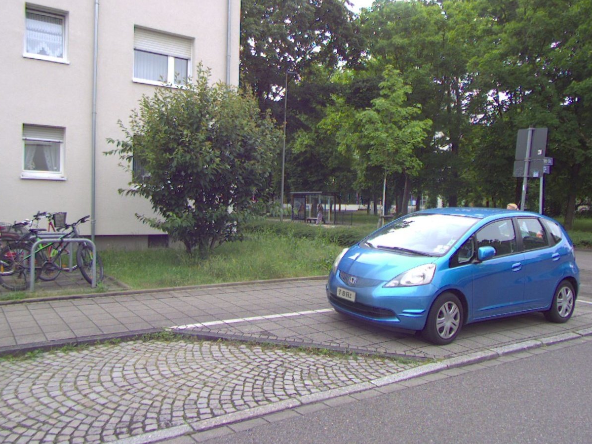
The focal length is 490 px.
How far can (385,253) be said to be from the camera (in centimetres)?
609

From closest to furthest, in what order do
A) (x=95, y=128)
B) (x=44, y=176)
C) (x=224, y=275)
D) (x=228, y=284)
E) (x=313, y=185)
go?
(x=228, y=284), (x=224, y=275), (x=44, y=176), (x=95, y=128), (x=313, y=185)

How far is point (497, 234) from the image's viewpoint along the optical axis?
781 centimetres

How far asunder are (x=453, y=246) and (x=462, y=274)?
1.10ft

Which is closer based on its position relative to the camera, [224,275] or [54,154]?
[224,275]

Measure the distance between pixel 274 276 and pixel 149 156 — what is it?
10.8 feet

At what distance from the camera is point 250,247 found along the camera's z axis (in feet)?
33.5

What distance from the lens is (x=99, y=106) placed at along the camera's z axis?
1179 cm

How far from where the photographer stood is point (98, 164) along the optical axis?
11815mm

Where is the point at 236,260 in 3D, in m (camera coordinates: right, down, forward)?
(-1.14, 0.69, 9.15)

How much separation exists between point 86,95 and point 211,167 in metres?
4.48

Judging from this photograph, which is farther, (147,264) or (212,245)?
(212,245)

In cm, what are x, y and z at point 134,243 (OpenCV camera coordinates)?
(-433, 55, 1265)

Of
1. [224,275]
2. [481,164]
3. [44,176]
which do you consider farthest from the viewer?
[481,164]

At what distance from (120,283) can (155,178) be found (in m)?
2.51

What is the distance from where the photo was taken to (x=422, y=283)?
18.6 feet

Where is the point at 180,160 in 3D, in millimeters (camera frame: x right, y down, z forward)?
(-2293, -1166, 9458)

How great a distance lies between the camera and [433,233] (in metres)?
7.93

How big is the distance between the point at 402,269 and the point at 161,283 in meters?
3.96

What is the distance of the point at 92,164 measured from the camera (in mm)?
11684

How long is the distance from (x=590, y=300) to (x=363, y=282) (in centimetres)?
485

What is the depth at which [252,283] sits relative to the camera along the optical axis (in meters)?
8.47

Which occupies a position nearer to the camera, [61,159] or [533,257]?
[533,257]
